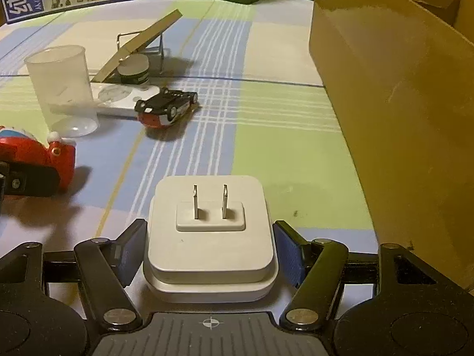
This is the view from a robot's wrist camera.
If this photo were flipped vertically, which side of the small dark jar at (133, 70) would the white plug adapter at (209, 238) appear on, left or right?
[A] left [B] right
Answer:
B
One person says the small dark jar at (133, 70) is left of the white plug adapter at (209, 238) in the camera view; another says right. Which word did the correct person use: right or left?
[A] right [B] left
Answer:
B
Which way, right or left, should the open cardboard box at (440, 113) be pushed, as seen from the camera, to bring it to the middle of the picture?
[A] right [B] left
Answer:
B
